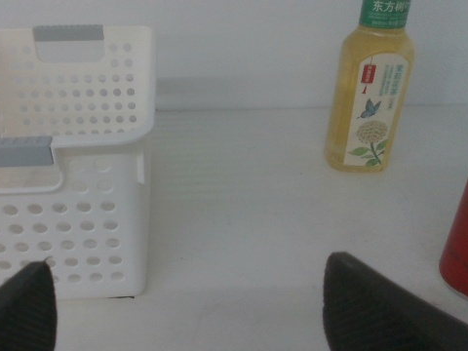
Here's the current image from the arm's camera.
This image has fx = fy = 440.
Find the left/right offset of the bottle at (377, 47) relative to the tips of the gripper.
Right 18.1 cm
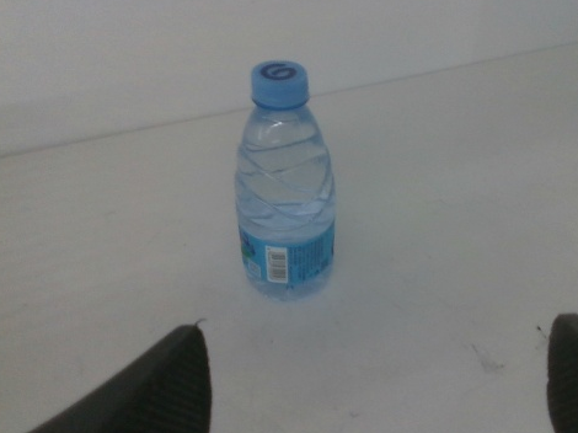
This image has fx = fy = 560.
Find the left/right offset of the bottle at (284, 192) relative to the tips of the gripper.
Left 4.9 cm
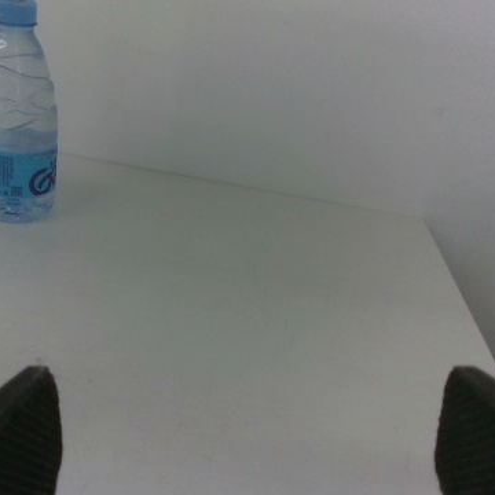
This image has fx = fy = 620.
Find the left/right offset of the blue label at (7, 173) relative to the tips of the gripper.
Left 17.0 cm
